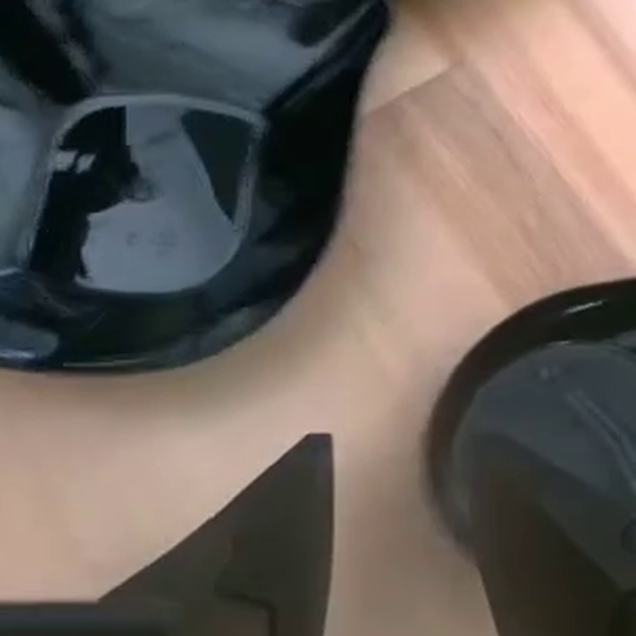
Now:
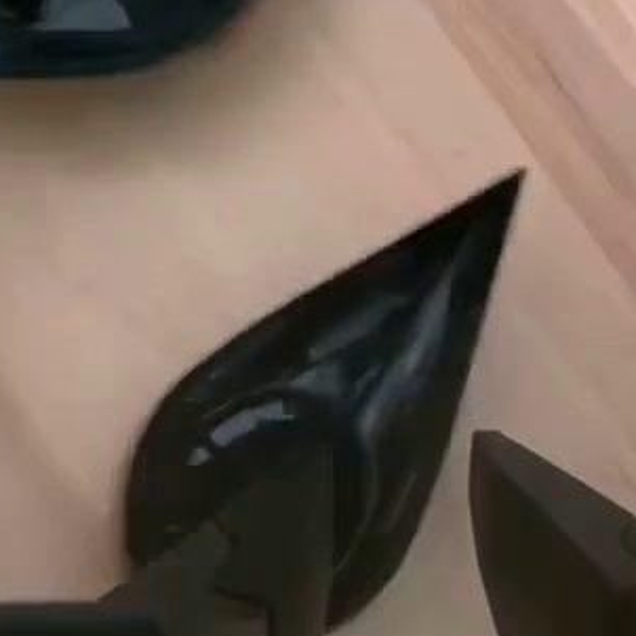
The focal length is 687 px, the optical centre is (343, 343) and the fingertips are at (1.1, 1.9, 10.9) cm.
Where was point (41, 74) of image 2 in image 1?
[91, 370]
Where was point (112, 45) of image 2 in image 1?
[155, 340]
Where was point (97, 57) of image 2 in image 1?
[139, 353]
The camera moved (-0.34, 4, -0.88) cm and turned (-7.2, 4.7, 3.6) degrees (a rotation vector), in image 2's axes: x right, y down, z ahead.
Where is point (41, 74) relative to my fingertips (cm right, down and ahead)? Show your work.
Same point in image 1: (91, 370)
Lens distortion: small
With the camera's turn undone = (91, 370) rotated by (7.2, -4.7, -3.6) degrees = (24, 301)
Parallax in y = 301 - 74 = 227 px
Pixels from centre = 301 - 343 = -42 px
Depth = (focal length * move down - pixels from centre * move ahead) / parallax = (687 * 4 - (-42) * (-0.88)) / 227 = (2748 - 36.96) / 227 = 2711.04 / 227 = 11.9 cm
Right of the camera = (x - centre x) * depth / focal length = (41 - 343) * 11.9 / 687 = -5.2 cm
Down from the camera = (y - centre y) * depth / focal length = (74 - 343) * 11.9 / 687 = -4.7 cm
From the fingertips = (right, down, depth) - fingertips = (-5.2, -4.7, 11.9) - (1.1, 1.9, 10.9) = (-6.3, -6.6, 1.0) cm
Between the fingers? no
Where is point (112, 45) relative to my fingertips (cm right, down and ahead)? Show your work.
Same point in image 1: (155, 340)
Lens distortion: small
With the camera's turn undone = (155, 340) rotated by (7.2, -4.7, -3.6) degrees = (89, 266)
Parallax in y = 266 - 45 = 221 px
Pixels from centre = 266 - 343 = -77 px
Depth = (focal length * move down - pixels from centre * move ahead) / parallax = (687 * 4 - (-77) * (-0.88)) / 221 = (2748 - 67.76) / 221 = 2680.24 / 221 = 12.1 cm
Right of the camera = (x - centre x) * depth / focal length = (112 - 343) * 12.1 / 687 = -4.1 cm
Down from the camera = (y - centre y) * depth / focal length = (45 - 343) * 12.1 / 687 = -5.2 cm
From the fingertips = (right, down, depth) - fingertips = (-4.1, -5.2, 12.1) - (1.1, 1.9, 10.9) = (-5.2, -7.1, 1.2) cm
Between the fingers? no
